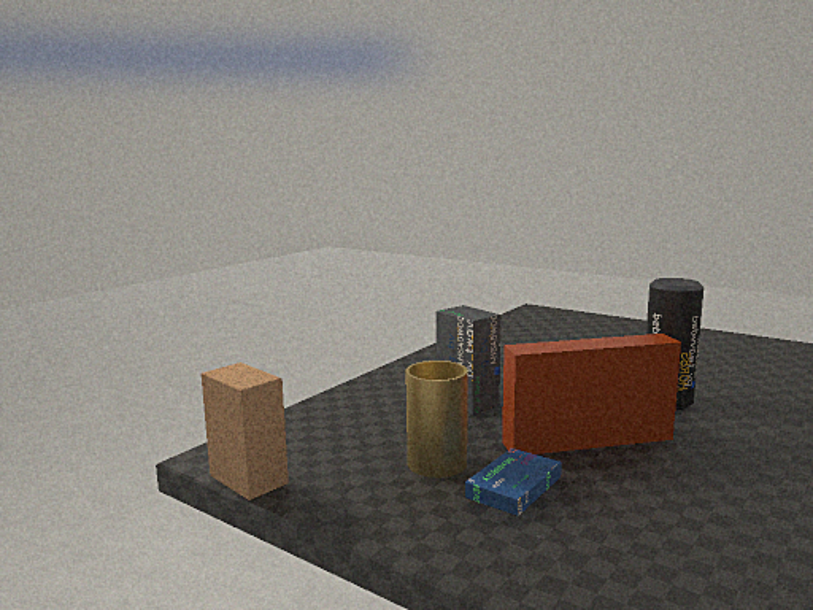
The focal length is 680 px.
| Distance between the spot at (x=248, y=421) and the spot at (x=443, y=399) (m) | 0.16 metres |
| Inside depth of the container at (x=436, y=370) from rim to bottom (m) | 0.09 metres |
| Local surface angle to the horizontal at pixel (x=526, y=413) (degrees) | 90° |
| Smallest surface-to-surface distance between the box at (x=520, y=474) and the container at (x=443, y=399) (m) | 0.03 metres |
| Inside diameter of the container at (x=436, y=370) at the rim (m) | 0.05 metres |
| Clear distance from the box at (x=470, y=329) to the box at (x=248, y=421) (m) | 0.22 metres |
